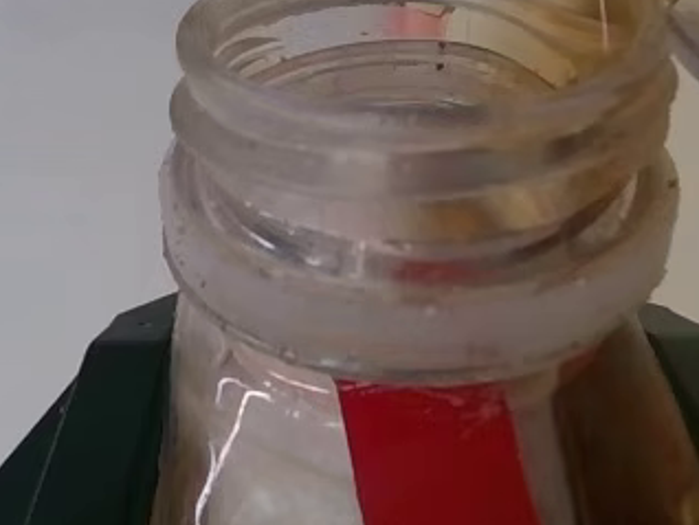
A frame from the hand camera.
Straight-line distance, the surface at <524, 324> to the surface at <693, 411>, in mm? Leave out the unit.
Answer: 18
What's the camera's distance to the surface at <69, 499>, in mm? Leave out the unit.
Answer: 65
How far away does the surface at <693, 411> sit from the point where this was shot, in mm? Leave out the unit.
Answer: 70
